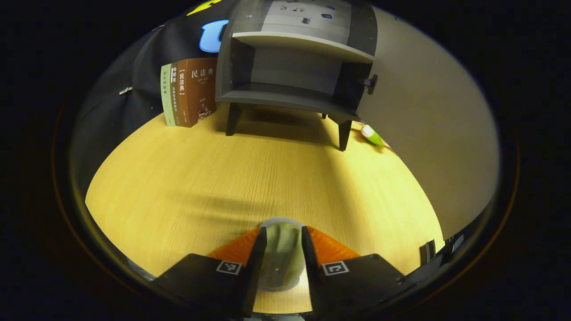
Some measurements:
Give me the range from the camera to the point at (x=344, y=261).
0.067 meters from the camera.
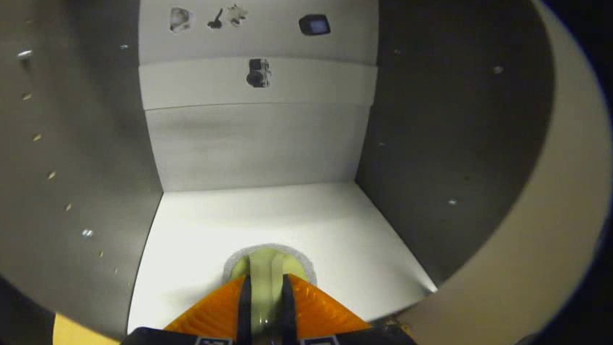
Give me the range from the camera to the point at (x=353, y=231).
0.336 meters from the camera.
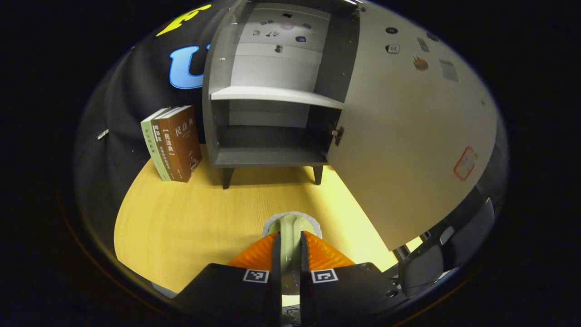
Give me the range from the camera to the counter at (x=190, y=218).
0.315 meters from the camera.
